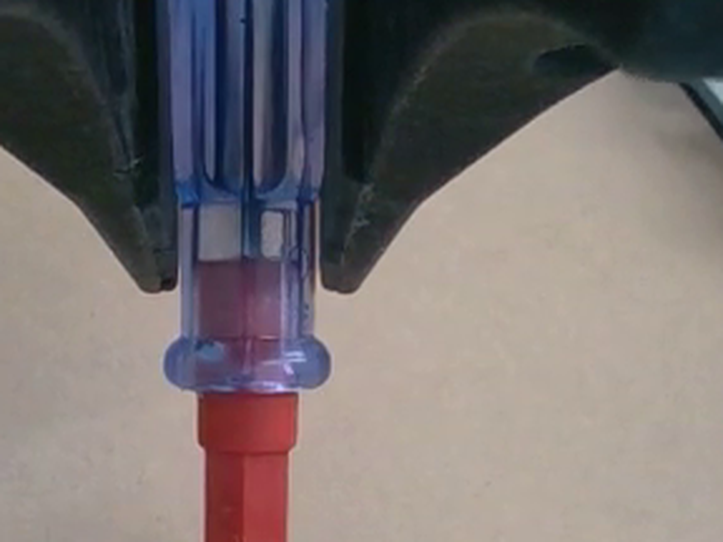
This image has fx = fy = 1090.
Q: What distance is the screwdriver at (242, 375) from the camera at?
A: Approximately 124mm.
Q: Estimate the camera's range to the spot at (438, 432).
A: Roughly 278mm from the viewpoint.
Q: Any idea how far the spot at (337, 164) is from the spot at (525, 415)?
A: About 214mm.
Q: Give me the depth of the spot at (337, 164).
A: Approximately 98mm.
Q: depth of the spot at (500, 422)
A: I'd say 294mm.
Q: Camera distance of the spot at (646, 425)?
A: 327mm, roughly.
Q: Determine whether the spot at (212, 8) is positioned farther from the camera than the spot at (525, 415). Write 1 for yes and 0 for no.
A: 0
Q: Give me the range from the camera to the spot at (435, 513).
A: The depth is 258mm.
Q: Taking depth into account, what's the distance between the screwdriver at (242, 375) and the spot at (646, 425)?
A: About 227mm apart.
